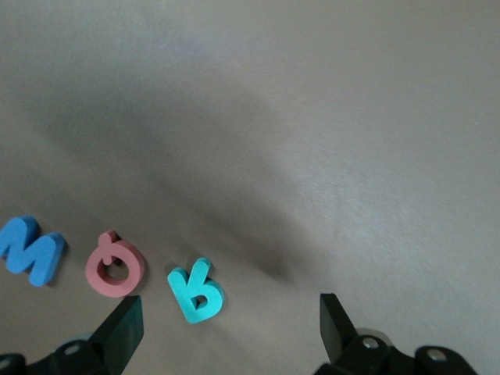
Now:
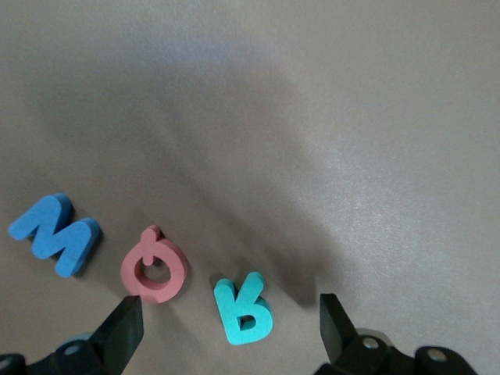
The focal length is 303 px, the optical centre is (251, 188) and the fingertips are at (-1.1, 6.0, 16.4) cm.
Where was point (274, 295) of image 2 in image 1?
[221, 274]
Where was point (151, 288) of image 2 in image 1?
[115, 284]
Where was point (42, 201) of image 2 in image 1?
[10, 223]
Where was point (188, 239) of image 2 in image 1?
[142, 237]
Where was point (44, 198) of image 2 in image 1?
[12, 221]
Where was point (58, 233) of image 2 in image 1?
[27, 249]
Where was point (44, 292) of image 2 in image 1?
[23, 302]
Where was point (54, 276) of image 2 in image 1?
[29, 286]
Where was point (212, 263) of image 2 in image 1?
[165, 255]
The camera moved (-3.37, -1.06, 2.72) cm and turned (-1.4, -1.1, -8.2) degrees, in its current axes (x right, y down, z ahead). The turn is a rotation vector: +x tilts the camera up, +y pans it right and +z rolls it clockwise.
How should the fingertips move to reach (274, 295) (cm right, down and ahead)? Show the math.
Same point in image 1: (221, 274)
Lens distortion: small
Corrected for the turn = (221, 274) rotated by (1.4, 1.1, 8.2) degrees = (216, 261)
Disparity in x = 216 - 274 = -58 px
Pixels from centre = 216 - 251 = -35 px
Depth = (focal length * move right - pixels from centre * move ahead) / disparity = (303 * (-3.37) - (-35) * 2.72) / (-58) = (-1021.11 - (-95.2)) / (-58) = -925.91 / (-58) = 16.0 cm
Right of the camera = (x - centre x) * depth / focal length = (274 - 251) * 16.0 / 303 = 1.2 cm
Down from the camera = (y - centre y) * depth / focal length = (295 - 188) * 16.0 / 303 = 5.7 cm
Offset = (right, down, depth) - fingertips = (1.2, 5.7, 16.0) - (-1.1, 6.0, 16.4) = (2.3, -0.3, -0.4) cm
Would closing now pinch that exact spot? maybe
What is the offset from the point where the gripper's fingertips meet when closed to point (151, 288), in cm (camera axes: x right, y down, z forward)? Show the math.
Same point in image 1: (115, 284)
Lens distortion: small
Corrected for the turn = (115, 284) rotated by (1.4, 1.1, 8.2) degrees = (111, 256)
Disparity in x = 111 - 151 = -40 px
Pixels from centre = 111 - 251 = -140 px
Depth = (focal length * move right - pixels from centre * move ahead) / disparity = (303 * (-3.37) - (-140) * 2.72) / (-40) = (-1021.11 - (-380.8)) / (-40) = -640.31 / (-40) = 16.0 cm
Right of the camera = (x - centre x) * depth / focal length = (151 - 251) * 16.0 / 303 = -5.3 cm
Down from the camera = (y - centre y) * depth / focal length = (288 - 188) * 16.0 / 303 = 5.3 cm
Offset = (right, down, depth) - fingertips = (-5.3, 5.3, 16.0) - (-1.1, 6.0, 16.4) = (-4.2, -0.7, -0.4) cm
Would closing now pinch that exact spot? maybe
